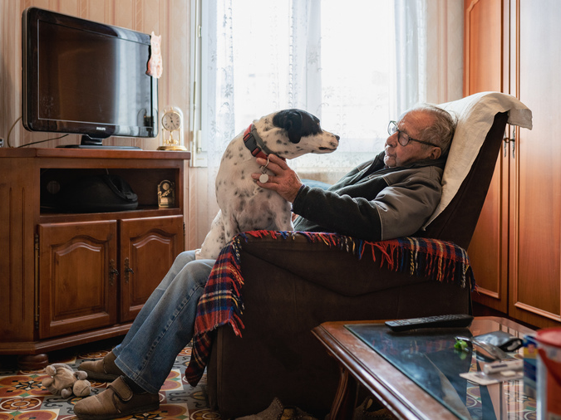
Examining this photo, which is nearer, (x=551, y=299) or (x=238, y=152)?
(x=238, y=152)

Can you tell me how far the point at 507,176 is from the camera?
2.94 metres

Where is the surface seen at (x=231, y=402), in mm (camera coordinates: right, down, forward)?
(-141, 554, 1493)

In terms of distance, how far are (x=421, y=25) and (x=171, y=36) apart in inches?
63.1

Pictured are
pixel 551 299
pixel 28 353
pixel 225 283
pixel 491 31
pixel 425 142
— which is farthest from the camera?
pixel 491 31

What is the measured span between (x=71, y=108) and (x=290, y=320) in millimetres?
1560

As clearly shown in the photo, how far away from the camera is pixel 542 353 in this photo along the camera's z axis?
0.57 meters

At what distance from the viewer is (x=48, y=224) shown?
2.12 meters

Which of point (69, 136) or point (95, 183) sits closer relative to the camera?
point (95, 183)

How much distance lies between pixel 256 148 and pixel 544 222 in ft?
5.54

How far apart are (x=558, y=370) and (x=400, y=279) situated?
0.97m

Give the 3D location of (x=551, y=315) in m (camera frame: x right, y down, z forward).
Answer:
(1.28, 0.50, 2.55)

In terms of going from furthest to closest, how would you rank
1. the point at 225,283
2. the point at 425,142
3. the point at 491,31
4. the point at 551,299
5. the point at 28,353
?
the point at 491,31 > the point at 551,299 > the point at 28,353 > the point at 425,142 > the point at 225,283

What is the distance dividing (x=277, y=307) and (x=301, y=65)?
2056 millimetres

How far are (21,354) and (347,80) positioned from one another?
2.37m

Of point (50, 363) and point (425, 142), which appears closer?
point (425, 142)

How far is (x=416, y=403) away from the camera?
0.79 metres

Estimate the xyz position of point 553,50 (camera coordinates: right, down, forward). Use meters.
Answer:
(1.28, -0.76, 2.55)

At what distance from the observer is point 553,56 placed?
2538mm

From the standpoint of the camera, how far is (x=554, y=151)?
2550mm

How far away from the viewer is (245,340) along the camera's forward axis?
1.49 meters

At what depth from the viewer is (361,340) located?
107cm

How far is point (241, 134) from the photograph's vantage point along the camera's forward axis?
1731mm
